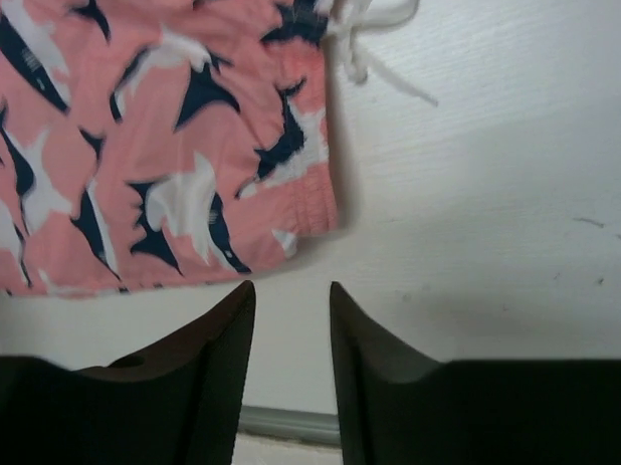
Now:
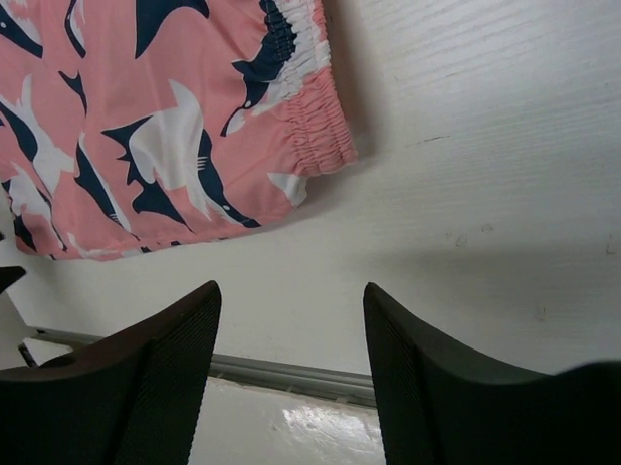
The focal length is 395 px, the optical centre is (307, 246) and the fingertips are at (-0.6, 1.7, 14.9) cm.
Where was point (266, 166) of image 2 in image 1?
[271, 224]
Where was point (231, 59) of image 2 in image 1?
[253, 146]
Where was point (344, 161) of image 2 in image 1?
[328, 228]
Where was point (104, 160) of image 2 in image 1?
[114, 206]
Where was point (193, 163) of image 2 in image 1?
[204, 216]
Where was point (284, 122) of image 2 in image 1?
[289, 196]
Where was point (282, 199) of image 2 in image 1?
[279, 251]
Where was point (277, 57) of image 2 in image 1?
[289, 150]
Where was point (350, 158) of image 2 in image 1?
[333, 227]
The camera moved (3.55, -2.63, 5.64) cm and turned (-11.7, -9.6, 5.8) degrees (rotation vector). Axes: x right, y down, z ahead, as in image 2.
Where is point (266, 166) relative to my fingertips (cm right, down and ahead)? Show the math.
Same point in image 1: (271, 224)
Lens distortion: small
Without the rotation = (271, 224) rotated by (11.7, 9.6, -5.8) degrees = (331, 142)
Parallax in x = 331 − 266 = 65 px
Pixels from centre = 331 − 307 = 24 px
Depth = (focal length × move right − pixels from centre × move ahead) ÷ parallax = (395 × 3.55 − 24 × 5.64) ÷ 65 = (1402.25 − 135.36) ÷ 65 = 1266.89 ÷ 65 = 19.5 cm
Right of the camera = (x − centre x) × depth ÷ focal length = (266 − 307) × 19.5 ÷ 395 = -2.0 cm
Down from the camera = (y − centre y) × depth ÷ focal length = (166 − 246) × 19.5 ÷ 395 = -3.9 cm
Offset = (right, down, depth) − fingertips = (-2.0, -3.9, 19.5) − (-0.6, 1.7, 14.9) = (-1.4, -5.6, 4.6) cm
Between the fingers? no
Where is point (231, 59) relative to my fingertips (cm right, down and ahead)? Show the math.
Same point in image 1: (253, 146)
Lens distortion: small
Without the rotation = (253, 146) rotated by (11.7, 9.6, -5.8) degrees = (303, 59)
Parallax in x = 303 − 231 = 72 px
Pixels from centre = 303 − 307 = -4 px
Depth = (focal length × move right − pixels from centre × move ahead) ÷ parallax = (395 × 3.55 − (-4) × 5.64) ÷ 72 = (1402.25 − (-22.56)) ÷ 72 = 1424.81 ÷ 72 = 19.8 cm
Right of the camera = (x − centre x) × depth ÷ focal length = (231 − 307) × 19.8 ÷ 395 = -3.8 cm
Down from the camera = (y − centre y) × depth ÷ focal length = (59 − 246) × 19.8 ÷ 395 = -9.4 cm
Offset = (right, down, depth) − fingertips = (-3.8, -9.4, 19.8) − (-0.6, 1.7, 14.9) = (-3.2, -11.1, 4.9) cm
Between the fingers? no
